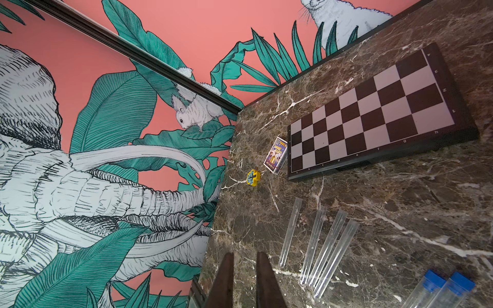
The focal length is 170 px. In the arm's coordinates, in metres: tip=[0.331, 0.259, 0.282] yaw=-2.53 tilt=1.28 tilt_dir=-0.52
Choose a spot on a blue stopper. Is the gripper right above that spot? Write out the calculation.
Blue stopper: at (434, 282)
Going straight down, the gripper lands at: (414, 273)
Offset right in the image ~ 0.017 m
Offset up in the image ~ -0.011 m
Image right, in the arm's axes = (cos(yaw), sin(yaw)) = (cos(-2.53), sin(-2.53)) = (-0.819, -0.574)
Image up, in the arm's axes = (-sin(yaw), cos(yaw)) = (0.574, -0.819)
Move = offset right * image right + offset up * image up = 0.017 * (-0.819, -0.574) + (-0.011) * (0.574, -0.819) = (-0.020, -0.001) m
Goal = tip + move = (0.331, 0.259) + (-0.020, -0.001) = (0.311, 0.258) m
Length of the move = sqrt((-0.020)**2 + (-0.001)**2) = 0.02002 m
Lined up (within 0.02 m)? 0.02002 >= 0.02, so no
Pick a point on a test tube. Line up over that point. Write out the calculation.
Test tube: at (298, 201)
Going straight down, the gripper lands at: (414, 273)
Offset right in the image ~ -0.153 m
Offset up in the image ~ 0.133 m
Image right, in the arm's axes = (cos(yaw), sin(yaw)) = (cos(-2.53), sin(-2.53)) = (-0.819, -0.574)
Image up, in the arm's axes = (-sin(yaw), cos(yaw)) = (0.574, -0.819)
Move = offset right * image right + offset up * image up = -0.153 * (-0.819, -0.574) + 0.133 * (0.574, -0.819) = (0.202, -0.021) m
Goal = tip + move = (0.331, 0.259) + (0.202, -0.021) = (0.533, 0.238) m
Length of the move = sqrt(0.202**2 + (-0.021)**2) = 0.203 m
Lined up before moving (within 0.02 m)? 0.203 >= 0.02, so no
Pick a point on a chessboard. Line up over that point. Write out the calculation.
Chessboard: at (403, 114)
Going straight down, the gripper lands at: (414, 273)
Offset right in the image ~ 0.076 m (as if seen from straight overhead; perspective puts the point's pixel left of the landing spot)
Offset up in the image ~ 0.186 m
Image right, in the arm's axes = (cos(yaw), sin(yaw)) = (cos(-2.53), sin(-2.53)) = (-0.819, -0.574)
Image up, in the arm's axes = (-sin(yaw), cos(yaw)) = (0.574, -0.819)
Move = offset right * image right + offset up * image up = 0.076 * (-0.819, -0.574) + 0.186 * (0.574, -0.819) = (0.045, -0.196) m
Goal = tip + move = (0.331, 0.259) + (0.045, -0.196) = (0.376, 0.063) m
Length of the move = sqrt(0.045**2 + (-0.196)**2) = 0.201 m
Lined up before moving (within 0.02 m)? 0.201 >= 0.02, so no
